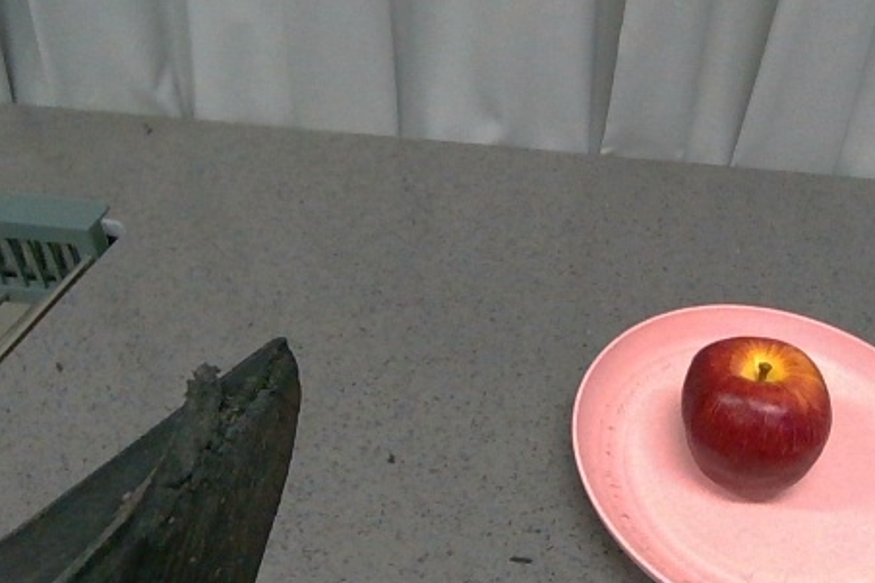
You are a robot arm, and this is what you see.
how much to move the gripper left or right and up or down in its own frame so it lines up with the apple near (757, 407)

The sideways and vertical offset from the gripper's axis to the apple near (757, 407) is 3.8 in right and 8.0 in down.

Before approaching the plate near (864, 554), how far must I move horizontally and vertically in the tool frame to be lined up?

It's 6.1 in right and 10.9 in down in the gripper's frame.

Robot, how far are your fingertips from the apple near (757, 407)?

It's 12.1 in.

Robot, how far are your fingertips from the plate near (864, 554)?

It's 14.4 in.

